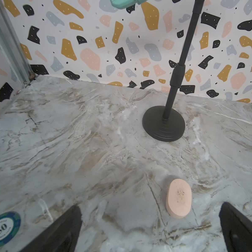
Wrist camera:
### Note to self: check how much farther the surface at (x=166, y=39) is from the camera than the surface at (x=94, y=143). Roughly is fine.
The surface at (x=166, y=39) sits 3 inches further back.

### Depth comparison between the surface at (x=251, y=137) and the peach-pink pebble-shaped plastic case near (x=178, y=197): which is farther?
Probably the surface at (x=251, y=137).

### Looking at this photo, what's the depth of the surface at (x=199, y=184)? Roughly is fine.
Approximately 10 inches.

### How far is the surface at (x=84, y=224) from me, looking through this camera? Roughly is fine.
That's 9 inches.

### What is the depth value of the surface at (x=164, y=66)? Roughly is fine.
Close to 18 inches.

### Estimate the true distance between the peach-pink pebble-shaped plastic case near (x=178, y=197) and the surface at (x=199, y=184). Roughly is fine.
My estimate is 3 inches.

